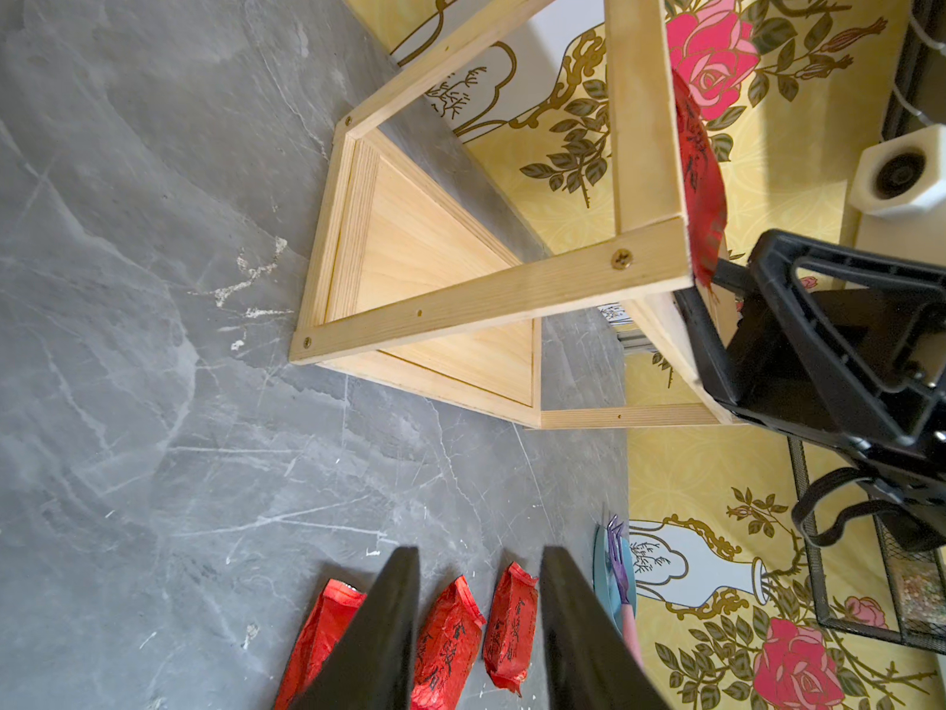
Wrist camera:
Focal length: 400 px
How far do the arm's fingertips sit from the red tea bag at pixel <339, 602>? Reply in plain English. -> I'd put it at 20.3cm.
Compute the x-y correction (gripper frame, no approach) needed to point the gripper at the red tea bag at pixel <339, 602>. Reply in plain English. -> Go 8.5cm to the left and 16.0cm down.
